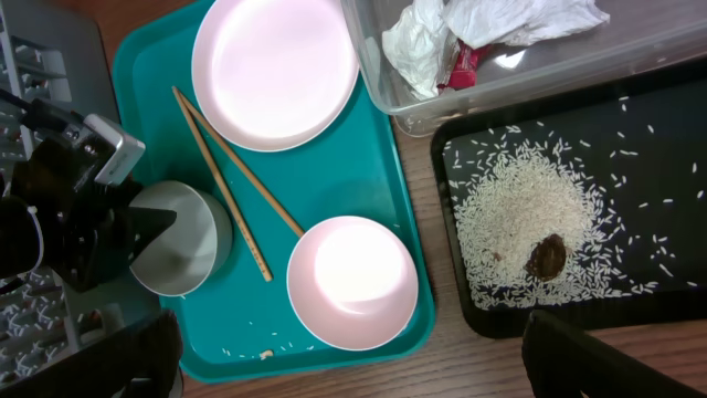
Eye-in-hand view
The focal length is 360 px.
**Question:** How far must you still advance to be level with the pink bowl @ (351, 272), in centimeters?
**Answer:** 21.9 centimeters

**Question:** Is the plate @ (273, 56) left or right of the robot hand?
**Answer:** left

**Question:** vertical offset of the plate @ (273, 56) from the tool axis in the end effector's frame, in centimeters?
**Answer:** 4.9 centimeters up

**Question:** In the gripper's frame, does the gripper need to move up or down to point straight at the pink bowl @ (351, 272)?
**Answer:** down

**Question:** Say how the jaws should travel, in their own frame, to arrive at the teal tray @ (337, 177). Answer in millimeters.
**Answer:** 15 millimeters left, 62 millimeters down, 268 millimeters forward

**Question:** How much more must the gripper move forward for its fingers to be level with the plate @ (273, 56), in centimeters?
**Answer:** 33.1 centimeters

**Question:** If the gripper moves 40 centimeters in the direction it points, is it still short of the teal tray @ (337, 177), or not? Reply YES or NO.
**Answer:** NO

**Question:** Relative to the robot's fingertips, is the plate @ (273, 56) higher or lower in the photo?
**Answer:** higher

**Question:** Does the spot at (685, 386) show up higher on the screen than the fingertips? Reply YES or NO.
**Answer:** NO

